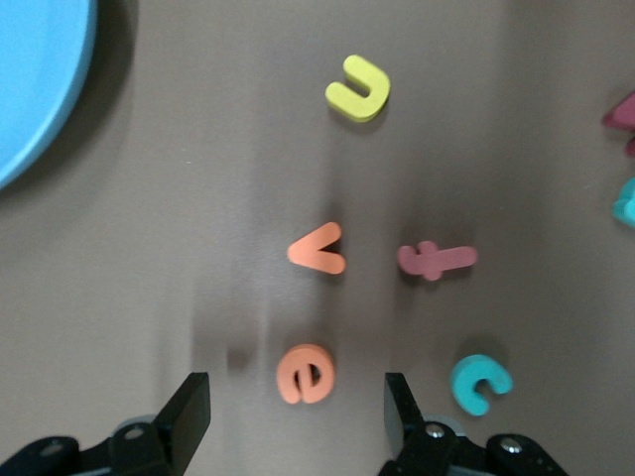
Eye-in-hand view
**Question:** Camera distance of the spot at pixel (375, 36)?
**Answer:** 0.173 m

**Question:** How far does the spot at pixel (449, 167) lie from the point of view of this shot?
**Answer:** 0.173 m

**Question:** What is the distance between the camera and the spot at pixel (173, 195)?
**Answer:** 0.178 m

